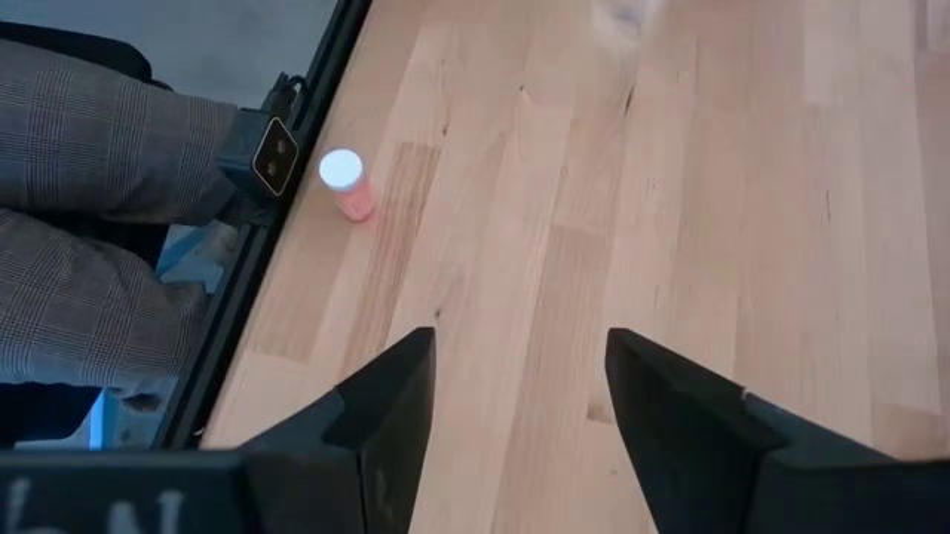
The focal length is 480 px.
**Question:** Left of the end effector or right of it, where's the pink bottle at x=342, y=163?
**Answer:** left

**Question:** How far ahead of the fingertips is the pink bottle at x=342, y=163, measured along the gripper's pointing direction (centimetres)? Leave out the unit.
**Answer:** 20.5

